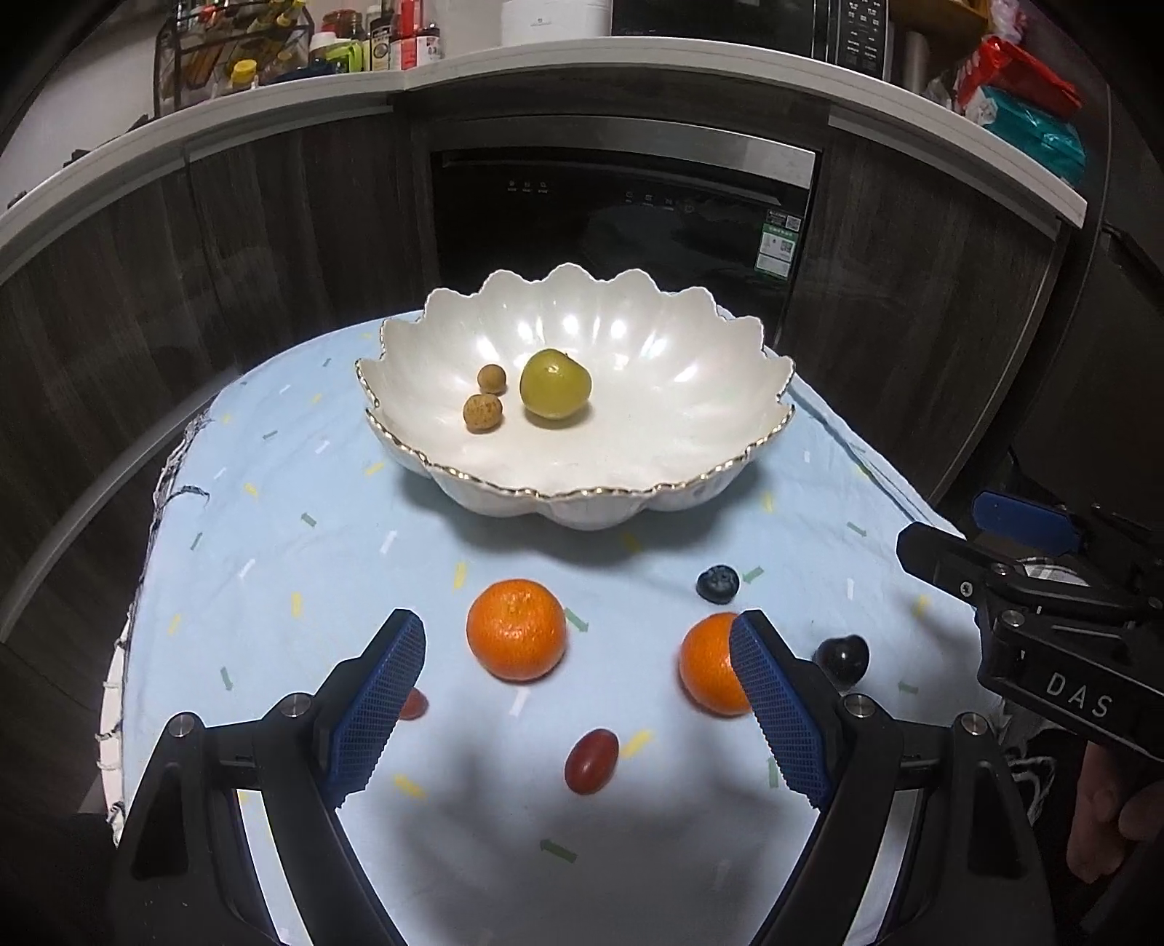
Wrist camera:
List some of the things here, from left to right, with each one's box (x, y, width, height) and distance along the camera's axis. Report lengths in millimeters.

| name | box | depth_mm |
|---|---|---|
| white scalloped bowl | [356, 264, 438, 266] | 333 |
| dark cherry | [399, 688, 29, 33] | 170 |
| black oven | [430, 116, 388, 227] | 444 |
| brown longan fruit | [463, 394, 40, 39] | 289 |
| brown longan fruit | [477, 364, 30, 31] | 319 |
| green jujube fruit | [519, 349, 73, 72] | 281 |
| dark cherry | [565, 728, 54, 67] | 151 |
| blueberry | [696, 565, 44, 40] | 215 |
| blueberry | [813, 635, 57, 56] | 173 |

